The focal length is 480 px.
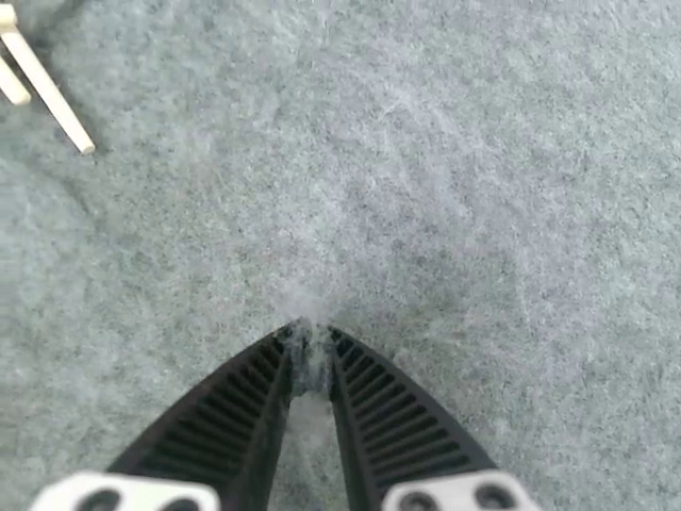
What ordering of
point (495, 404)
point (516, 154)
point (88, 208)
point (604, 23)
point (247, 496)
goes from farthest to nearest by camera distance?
point (604, 23) > point (516, 154) > point (495, 404) > point (88, 208) > point (247, 496)

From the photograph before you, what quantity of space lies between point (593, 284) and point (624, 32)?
0.524 ft

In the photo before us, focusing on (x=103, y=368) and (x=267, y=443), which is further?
(x=103, y=368)

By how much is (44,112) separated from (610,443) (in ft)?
0.781

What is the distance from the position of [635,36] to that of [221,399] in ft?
0.995

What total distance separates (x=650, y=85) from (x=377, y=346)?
225 millimetres

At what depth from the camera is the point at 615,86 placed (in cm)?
25.7

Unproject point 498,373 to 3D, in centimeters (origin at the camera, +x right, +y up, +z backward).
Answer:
(5.7, -4.5, -18.4)

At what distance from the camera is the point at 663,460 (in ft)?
0.656

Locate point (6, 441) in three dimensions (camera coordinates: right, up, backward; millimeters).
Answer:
(-91, -49, -127)

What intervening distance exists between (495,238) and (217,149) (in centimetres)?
11.6

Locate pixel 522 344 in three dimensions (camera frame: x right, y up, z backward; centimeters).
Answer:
(6.9, -3.5, -19.1)

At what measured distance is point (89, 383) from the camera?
137mm

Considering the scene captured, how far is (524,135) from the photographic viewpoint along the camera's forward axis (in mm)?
223

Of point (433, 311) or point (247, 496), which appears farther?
point (433, 311)

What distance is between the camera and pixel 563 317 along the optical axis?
20.2 cm

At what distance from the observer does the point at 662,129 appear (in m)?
0.261

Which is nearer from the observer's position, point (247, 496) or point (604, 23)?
point (247, 496)

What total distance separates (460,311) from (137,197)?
0.401 feet

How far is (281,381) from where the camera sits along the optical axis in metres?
0.113

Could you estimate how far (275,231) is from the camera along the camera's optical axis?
168 millimetres

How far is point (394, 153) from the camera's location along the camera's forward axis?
0.640ft

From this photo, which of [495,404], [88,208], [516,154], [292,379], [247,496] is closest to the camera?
[247,496]
